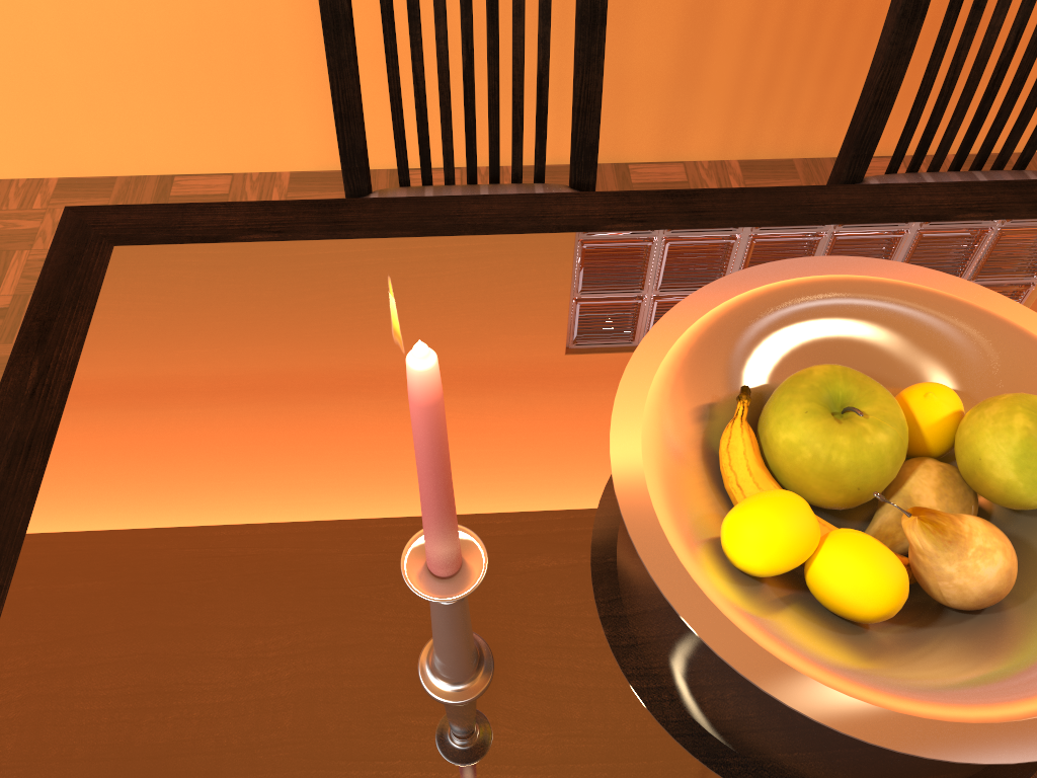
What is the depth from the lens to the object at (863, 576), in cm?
49.1
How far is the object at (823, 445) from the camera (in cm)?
55.5
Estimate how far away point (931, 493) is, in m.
0.522
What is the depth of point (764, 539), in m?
0.470
